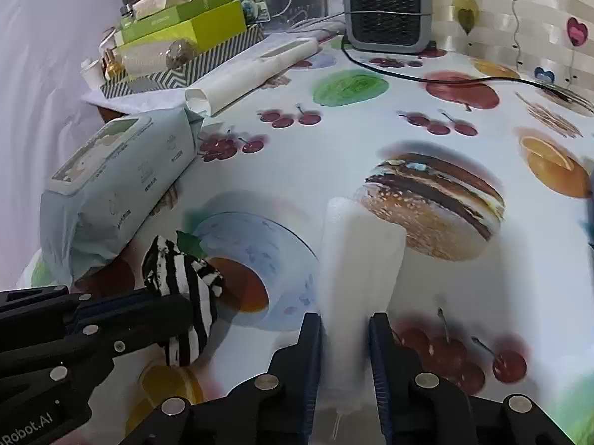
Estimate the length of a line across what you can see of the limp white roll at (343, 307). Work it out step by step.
Actual size ≈ 3.0 cm
Opposite edges: (317, 304), (384, 312)
Size in the image = √((384 - 317)² + (312 - 304)²) = 67 px
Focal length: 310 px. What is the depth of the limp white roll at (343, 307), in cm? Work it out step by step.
Distance = focal length · actual size / size in the image = 310 · 3.0 / 67 = 13.9 cm
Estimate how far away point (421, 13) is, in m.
0.298
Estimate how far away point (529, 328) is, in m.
0.132
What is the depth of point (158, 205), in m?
0.214
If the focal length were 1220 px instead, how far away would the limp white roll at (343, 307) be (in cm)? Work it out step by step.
Distance = focal length · actual size / size in the image = 1220 · 3.0 / 67 = 54.6 cm
